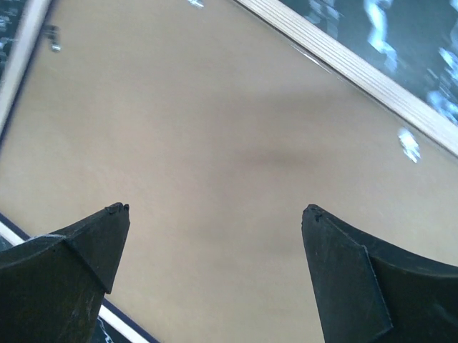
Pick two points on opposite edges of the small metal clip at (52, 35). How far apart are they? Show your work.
Actual size ~ 2.3 cm
Edges: (51, 25), (54, 51)
Size in pixels = sqrt((54 - 51)**2 + (51 - 25)**2) = 26 px
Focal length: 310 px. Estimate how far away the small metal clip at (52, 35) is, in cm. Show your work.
Depth = focal length * actual size / size in pixels = 310 * 2.3 / 26 = 27.4 cm
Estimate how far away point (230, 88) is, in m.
0.251
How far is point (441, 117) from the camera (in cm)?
21.8
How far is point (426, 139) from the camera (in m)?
0.224
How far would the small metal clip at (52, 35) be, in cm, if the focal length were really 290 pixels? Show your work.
Depth = focal length * actual size / size in pixels = 290 * 2.3 / 26 = 25.7 cm
